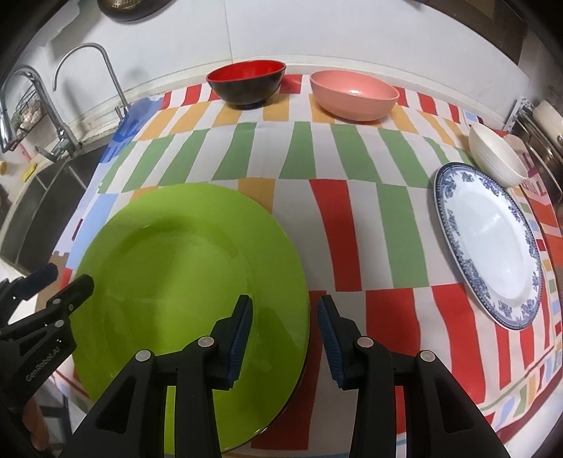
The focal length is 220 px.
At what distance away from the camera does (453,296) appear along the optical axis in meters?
0.131

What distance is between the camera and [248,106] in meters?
0.274

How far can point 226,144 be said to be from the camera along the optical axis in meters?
0.223

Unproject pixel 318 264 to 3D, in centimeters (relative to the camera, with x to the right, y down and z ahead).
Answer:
(2.4, 1.5, 15.0)

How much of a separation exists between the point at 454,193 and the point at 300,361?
0.710 ft

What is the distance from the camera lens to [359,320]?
5.13 inches

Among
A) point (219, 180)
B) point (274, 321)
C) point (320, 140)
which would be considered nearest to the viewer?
point (274, 321)

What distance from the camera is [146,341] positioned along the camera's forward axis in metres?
0.115

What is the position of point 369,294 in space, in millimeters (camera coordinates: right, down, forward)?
(59, 36, 139)

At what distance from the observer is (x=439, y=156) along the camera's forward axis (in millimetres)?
214

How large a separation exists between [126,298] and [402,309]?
203 mm

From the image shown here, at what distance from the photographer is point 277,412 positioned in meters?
0.080

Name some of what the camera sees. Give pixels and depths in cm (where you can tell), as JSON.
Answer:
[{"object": "red-and-black bowl", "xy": [246, 82], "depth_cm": 20.8}, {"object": "pink bowl", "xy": [355, 94]}, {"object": "white bowl", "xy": [496, 155]}, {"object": "blue-rimmed white plate", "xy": [489, 242]}, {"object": "dish rack", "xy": [539, 135]}]

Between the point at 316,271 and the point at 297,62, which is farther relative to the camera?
the point at 297,62

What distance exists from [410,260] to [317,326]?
0.089 m

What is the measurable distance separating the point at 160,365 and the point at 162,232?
11.6cm

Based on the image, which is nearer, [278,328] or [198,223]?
[278,328]

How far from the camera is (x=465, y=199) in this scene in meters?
0.174
